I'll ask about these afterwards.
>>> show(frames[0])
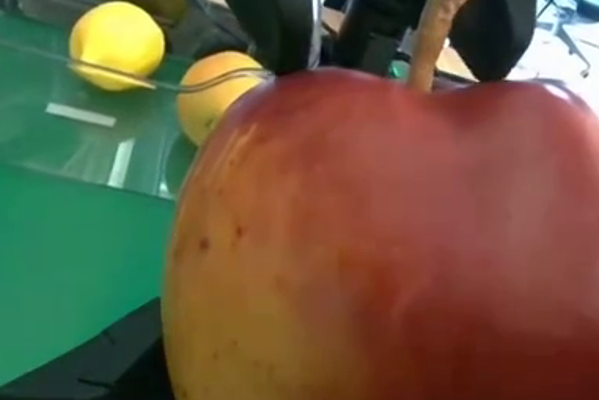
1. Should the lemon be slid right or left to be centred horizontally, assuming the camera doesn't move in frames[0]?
right
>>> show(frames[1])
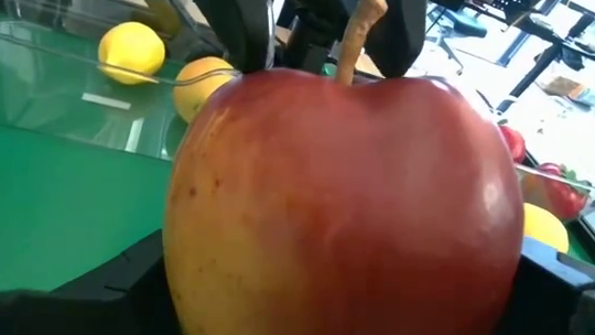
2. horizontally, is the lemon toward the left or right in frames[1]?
left
